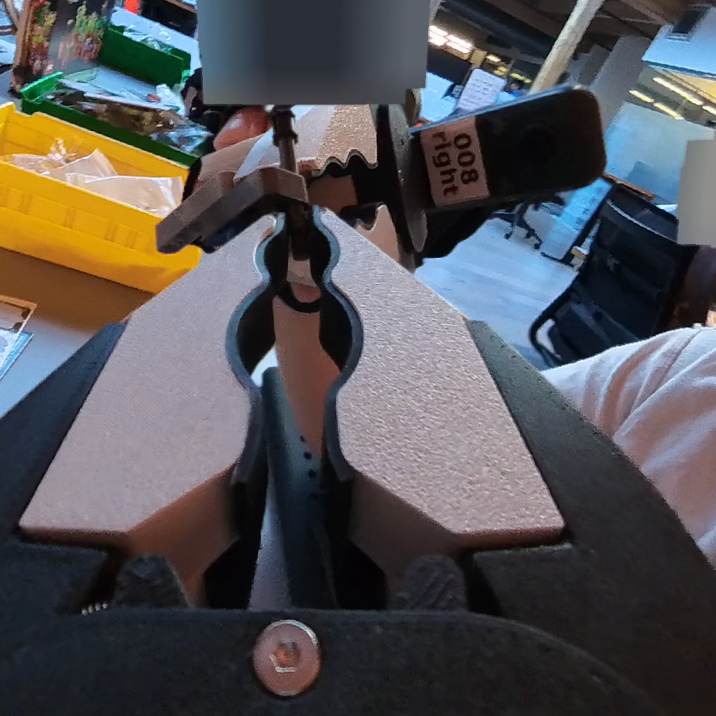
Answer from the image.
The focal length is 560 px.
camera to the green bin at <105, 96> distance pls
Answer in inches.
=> 29.6
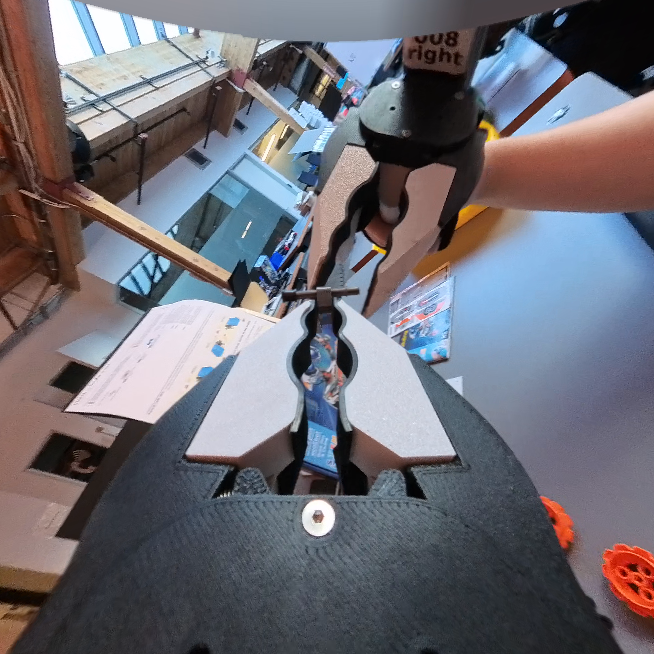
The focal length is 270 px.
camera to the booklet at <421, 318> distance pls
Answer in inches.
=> 22.1
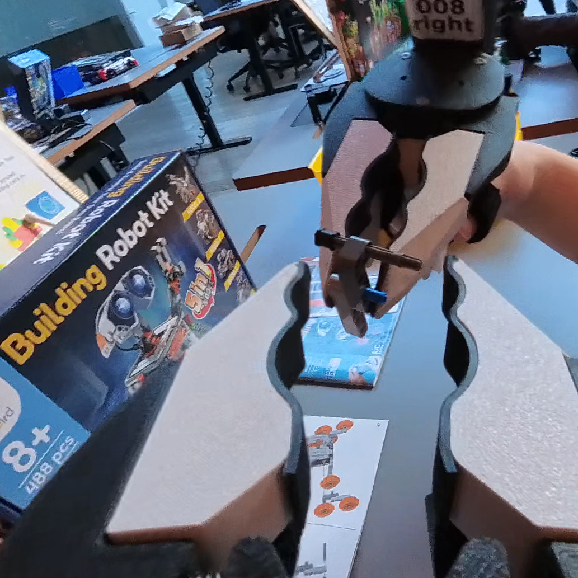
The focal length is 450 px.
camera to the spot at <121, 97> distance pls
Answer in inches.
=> 98.6
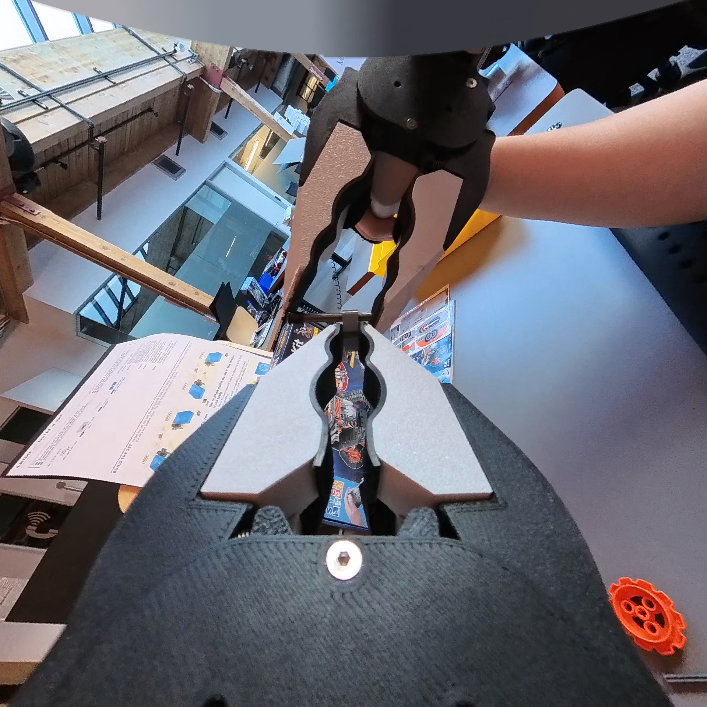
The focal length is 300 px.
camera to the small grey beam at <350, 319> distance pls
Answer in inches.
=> 5.8
